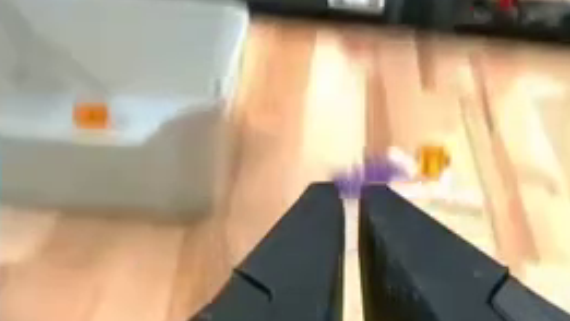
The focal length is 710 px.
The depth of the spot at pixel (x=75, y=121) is 18.9 inches.
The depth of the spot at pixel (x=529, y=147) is 19.6 inches.
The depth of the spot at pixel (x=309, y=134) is 19.4 inches.
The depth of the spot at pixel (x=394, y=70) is 22.6 inches.
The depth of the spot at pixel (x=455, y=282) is 2.9 inches.
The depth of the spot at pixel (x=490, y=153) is 19.2 inches.
